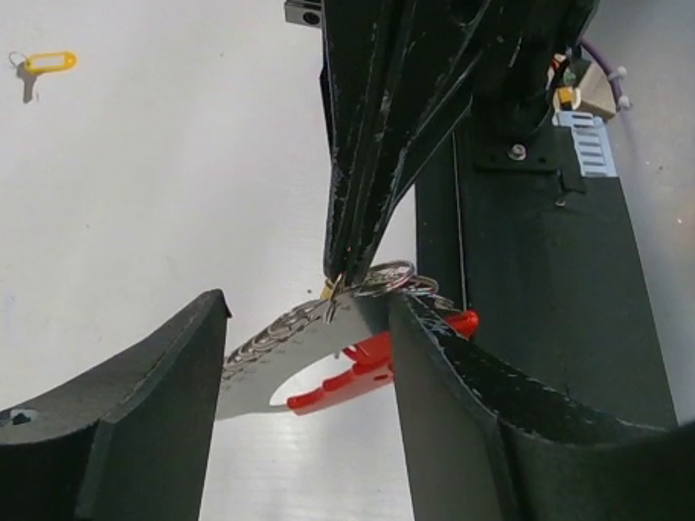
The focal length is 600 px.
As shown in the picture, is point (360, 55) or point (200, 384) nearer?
point (200, 384)

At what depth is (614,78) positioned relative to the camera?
549 millimetres

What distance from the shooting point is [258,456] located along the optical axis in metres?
0.384

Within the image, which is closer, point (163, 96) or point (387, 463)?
point (387, 463)

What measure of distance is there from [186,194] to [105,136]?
100mm

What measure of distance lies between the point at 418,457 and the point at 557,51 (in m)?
0.417

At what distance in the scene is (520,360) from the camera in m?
0.420

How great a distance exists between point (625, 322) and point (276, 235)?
26.1 cm

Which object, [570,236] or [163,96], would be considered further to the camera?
[163,96]

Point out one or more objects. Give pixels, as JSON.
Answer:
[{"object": "keyring", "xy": [278, 357]}]

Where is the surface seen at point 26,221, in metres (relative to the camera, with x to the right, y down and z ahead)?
(-0.257, -0.031, 0.461)

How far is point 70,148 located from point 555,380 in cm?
42.5

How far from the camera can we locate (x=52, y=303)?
16.82 inches

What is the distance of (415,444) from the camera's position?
11.7 centimetres

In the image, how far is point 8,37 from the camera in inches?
22.12

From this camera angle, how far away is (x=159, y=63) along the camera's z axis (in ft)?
1.802

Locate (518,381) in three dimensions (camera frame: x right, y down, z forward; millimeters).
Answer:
(26, 18, 94)

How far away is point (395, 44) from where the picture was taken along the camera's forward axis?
0.151m
